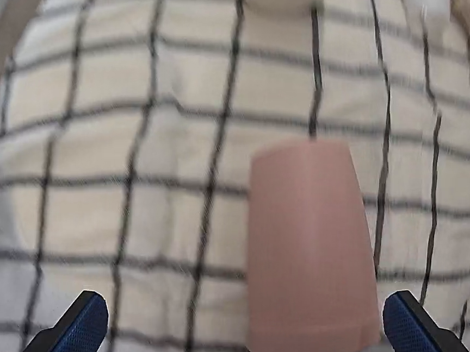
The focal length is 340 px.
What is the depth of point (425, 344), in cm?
7.7
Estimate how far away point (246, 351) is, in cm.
20.6
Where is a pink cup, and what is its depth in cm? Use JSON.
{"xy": [310, 277], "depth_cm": 15.5}
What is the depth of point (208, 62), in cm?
22.1
